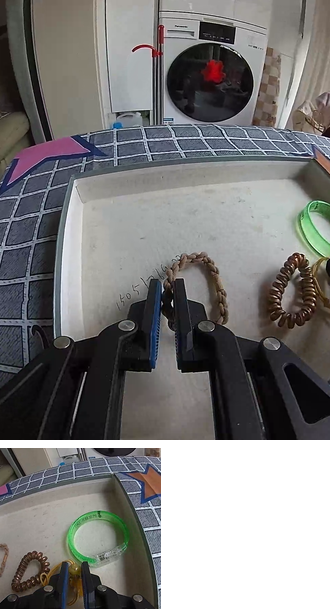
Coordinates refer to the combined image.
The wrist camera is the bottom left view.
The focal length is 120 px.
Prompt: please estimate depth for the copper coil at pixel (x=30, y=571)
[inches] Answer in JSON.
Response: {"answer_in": 5.5}

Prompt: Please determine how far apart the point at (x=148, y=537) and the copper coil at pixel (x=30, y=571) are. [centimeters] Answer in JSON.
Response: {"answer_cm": 16.2}

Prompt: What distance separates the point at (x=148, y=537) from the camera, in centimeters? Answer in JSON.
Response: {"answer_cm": 13.8}

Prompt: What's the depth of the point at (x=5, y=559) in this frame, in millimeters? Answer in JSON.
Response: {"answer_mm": 154}

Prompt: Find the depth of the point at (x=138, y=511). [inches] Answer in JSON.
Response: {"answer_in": 6.5}

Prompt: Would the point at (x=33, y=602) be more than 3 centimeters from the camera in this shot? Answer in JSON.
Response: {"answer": true}

